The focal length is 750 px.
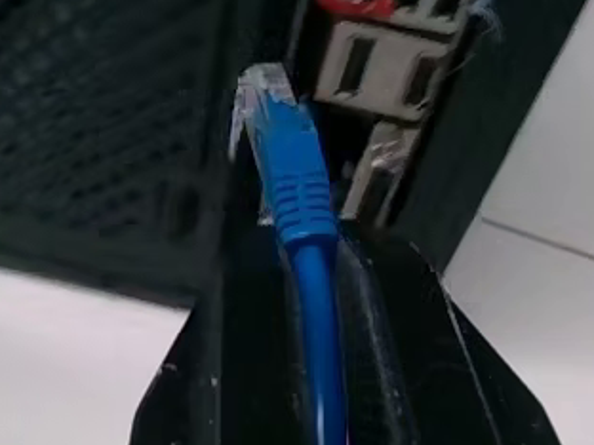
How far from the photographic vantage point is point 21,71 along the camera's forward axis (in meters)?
0.179

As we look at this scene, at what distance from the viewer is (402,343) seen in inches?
2.72

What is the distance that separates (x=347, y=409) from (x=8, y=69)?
0.141 metres

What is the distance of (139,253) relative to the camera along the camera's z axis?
0.223 metres

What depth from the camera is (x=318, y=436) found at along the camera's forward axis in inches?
2.88

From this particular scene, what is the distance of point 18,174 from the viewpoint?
8.00 inches

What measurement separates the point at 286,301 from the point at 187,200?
13.6 cm

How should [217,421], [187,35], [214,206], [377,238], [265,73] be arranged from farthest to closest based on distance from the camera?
[214,206]
[187,35]
[265,73]
[377,238]
[217,421]

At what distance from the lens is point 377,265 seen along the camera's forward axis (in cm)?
7.8

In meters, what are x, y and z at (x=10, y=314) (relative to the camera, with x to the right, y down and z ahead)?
(-0.088, 0.029, 0.227)

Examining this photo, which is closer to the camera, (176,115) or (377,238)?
(377,238)

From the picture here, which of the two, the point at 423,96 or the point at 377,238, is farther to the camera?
the point at 423,96

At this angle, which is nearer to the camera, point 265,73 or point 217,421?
point 217,421

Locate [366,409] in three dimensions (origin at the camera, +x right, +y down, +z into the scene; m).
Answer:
(0.006, 0.017, 0.070)

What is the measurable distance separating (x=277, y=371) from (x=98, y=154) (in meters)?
0.143

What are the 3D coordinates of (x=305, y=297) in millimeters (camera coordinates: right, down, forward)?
(1, 8, 80)

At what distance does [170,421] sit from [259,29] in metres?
0.119

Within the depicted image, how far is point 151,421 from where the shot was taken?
0.215 ft

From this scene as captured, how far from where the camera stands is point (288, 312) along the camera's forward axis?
0.072 meters

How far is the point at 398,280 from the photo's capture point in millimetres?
76

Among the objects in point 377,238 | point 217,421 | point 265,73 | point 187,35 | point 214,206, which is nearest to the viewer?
point 217,421

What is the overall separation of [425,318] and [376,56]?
0.110 metres

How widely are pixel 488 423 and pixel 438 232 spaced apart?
14.5cm
